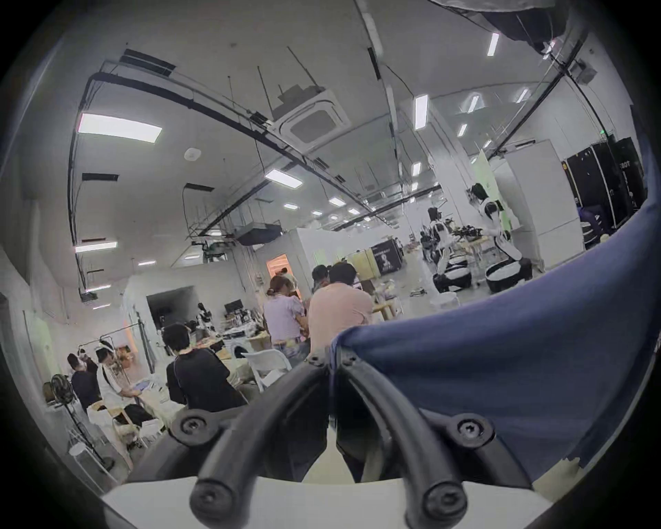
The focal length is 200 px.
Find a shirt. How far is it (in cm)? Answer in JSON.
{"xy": [338, 307], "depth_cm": 115.2}
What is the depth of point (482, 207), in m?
1.988
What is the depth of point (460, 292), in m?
2.746
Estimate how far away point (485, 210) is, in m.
1.945
